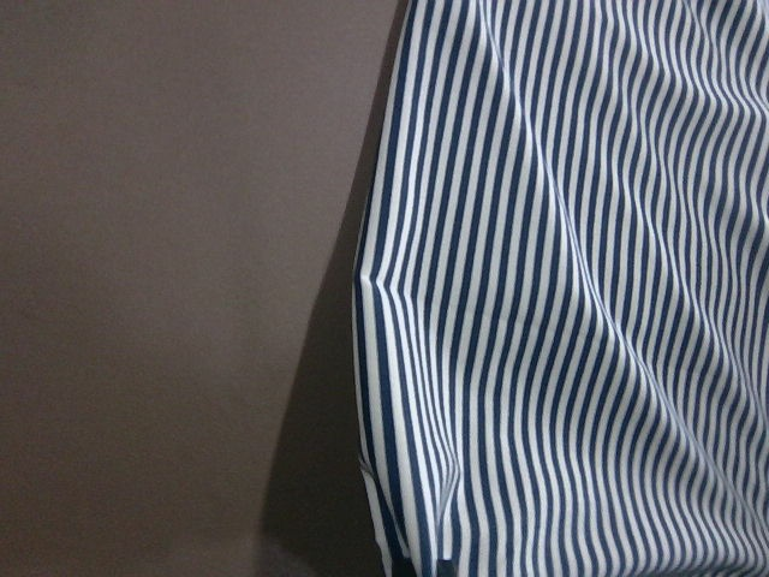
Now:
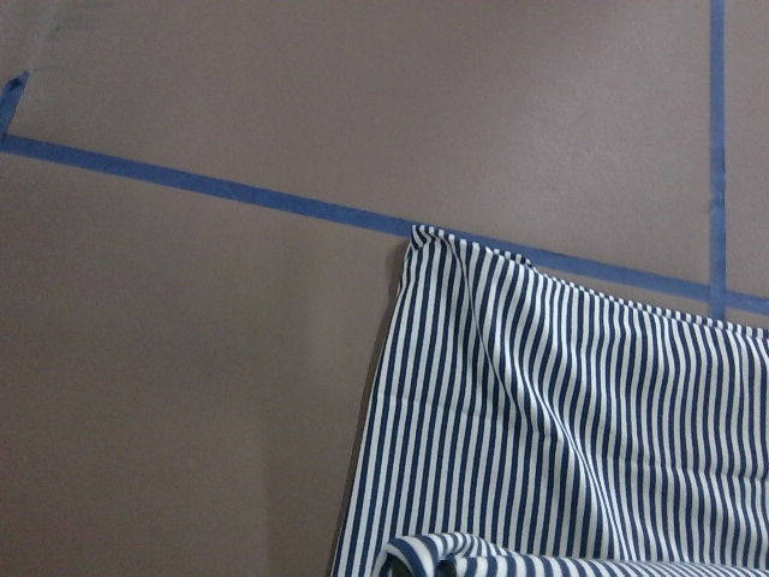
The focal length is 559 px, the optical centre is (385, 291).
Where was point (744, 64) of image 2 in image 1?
out of view
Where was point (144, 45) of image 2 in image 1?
out of view
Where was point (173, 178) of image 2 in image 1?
out of view
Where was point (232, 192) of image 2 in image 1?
out of view
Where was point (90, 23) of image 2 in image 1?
out of view
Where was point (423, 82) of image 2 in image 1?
out of view
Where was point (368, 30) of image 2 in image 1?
out of view
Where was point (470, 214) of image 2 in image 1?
out of view
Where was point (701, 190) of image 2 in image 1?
out of view
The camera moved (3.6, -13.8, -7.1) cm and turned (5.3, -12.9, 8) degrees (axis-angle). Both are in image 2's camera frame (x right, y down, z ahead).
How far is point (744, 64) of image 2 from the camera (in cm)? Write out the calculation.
In image 1: out of view, so can't triangulate
Depth by eye ≈ 35.7 cm
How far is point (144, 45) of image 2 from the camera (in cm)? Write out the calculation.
In image 1: out of view, so can't triangulate
Depth by eye ≈ 31.4 cm
